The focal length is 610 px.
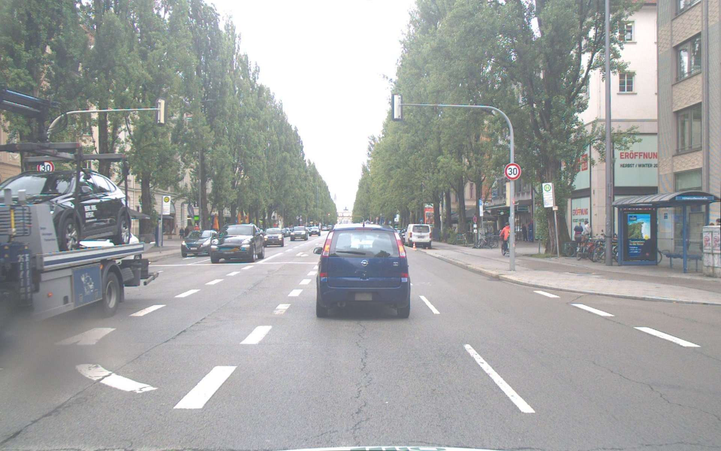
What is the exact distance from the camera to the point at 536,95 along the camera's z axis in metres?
30.7

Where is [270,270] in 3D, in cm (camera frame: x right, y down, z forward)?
(-345, 166, 2177)

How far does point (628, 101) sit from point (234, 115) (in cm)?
5012

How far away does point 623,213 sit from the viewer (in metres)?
24.3

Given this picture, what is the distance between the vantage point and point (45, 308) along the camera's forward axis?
835 centimetres

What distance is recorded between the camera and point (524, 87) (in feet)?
101

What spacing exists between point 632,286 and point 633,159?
29222 mm

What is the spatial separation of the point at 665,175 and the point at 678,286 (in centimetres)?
1930

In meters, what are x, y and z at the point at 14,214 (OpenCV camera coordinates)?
(-5.10, -0.10, 8.77)

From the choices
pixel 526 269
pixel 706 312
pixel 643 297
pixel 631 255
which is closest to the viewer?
pixel 706 312

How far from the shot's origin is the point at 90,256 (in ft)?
32.1

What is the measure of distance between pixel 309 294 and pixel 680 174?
26.0 metres

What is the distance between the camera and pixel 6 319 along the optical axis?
7.56 metres

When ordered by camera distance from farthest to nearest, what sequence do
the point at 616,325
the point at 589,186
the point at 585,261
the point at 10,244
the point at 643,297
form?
1. the point at 589,186
2. the point at 585,261
3. the point at 643,297
4. the point at 616,325
5. the point at 10,244

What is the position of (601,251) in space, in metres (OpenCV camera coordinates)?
(10.11, 1.20, 26.11)

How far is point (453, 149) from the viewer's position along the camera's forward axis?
48967 mm

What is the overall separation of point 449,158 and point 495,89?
17031mm

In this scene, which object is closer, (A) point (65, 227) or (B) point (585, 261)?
(A) point (65, 227)

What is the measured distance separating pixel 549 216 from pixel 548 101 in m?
5.61

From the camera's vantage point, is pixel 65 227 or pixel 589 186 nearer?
pixel 65 227

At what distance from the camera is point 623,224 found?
2436cm

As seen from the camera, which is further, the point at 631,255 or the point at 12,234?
the point at 631,255

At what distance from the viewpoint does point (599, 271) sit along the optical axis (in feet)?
70.9
